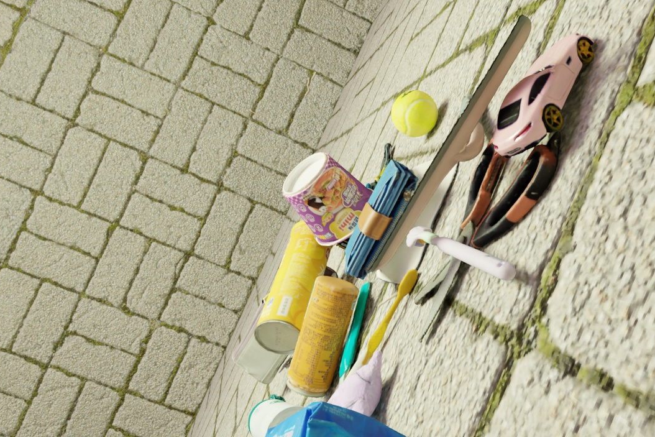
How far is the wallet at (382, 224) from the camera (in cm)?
66.3
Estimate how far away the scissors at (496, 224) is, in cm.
49.7
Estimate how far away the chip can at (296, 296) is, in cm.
83.8
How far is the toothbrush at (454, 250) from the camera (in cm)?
47.6
